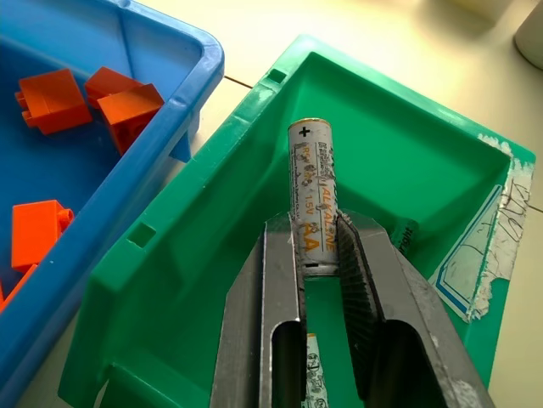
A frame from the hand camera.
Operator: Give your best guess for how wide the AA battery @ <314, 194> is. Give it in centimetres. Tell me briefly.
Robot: Around 1.4 cm across.
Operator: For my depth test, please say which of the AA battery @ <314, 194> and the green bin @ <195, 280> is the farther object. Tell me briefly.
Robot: The green bin lies farther out.
